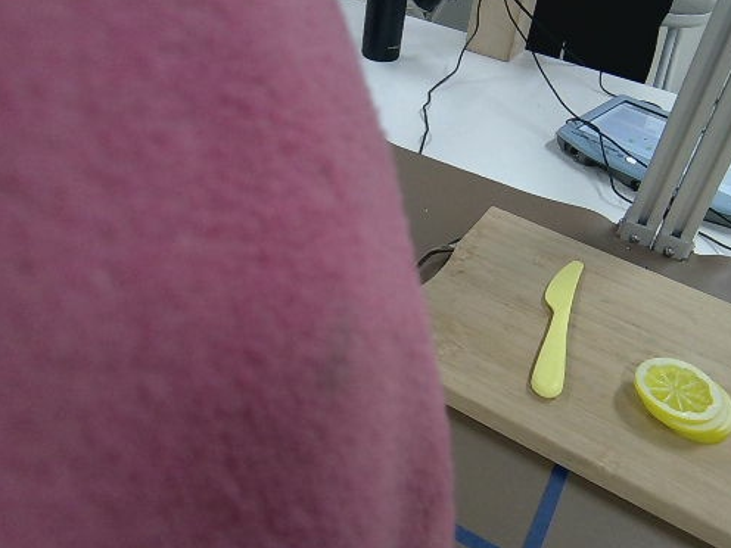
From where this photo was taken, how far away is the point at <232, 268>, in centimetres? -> 8 centimetres
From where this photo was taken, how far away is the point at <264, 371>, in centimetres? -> 8 centimetres
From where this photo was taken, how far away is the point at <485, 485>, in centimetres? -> 44 centimetres
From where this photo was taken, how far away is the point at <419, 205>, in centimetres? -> 68 centimetres
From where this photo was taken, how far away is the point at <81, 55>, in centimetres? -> 7 centimetres
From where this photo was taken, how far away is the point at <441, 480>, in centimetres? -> 11 centimetres
